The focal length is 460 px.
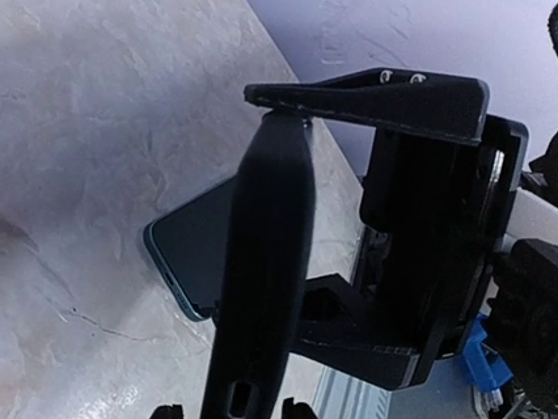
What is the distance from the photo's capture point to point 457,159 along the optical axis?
0.560ft

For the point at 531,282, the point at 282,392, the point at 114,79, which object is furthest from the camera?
the point at 282,392

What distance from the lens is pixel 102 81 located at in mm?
291

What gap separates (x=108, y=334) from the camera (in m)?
0.225

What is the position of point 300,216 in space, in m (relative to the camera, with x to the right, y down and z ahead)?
(0.003, 0.001, 0.069)

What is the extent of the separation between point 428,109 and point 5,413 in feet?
0.667

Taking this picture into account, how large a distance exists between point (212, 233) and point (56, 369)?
155mm

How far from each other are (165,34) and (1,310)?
28.7 centimetres

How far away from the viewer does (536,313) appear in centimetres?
11.3

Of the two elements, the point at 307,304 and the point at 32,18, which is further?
the point at 32,18

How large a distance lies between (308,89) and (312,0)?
553 mm

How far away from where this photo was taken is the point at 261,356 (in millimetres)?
72

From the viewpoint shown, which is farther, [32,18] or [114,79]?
[114,79]

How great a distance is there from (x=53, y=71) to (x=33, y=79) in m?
0.019

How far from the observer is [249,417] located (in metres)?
0.075

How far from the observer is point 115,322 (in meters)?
0.232

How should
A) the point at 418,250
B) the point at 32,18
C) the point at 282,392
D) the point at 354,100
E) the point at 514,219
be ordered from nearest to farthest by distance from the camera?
the point at 354,100, the point at 514,219, the point at 418,250, the point at 32,18, the point at 282,392

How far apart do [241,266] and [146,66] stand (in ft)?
1.018

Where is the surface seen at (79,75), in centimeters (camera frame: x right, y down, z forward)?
(-12.9, -8.8, 27.3)

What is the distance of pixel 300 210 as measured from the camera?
0.225 feet

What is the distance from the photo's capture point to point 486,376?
0.771 m

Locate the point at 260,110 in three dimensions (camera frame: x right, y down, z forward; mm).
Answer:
(-19, -104, 480)
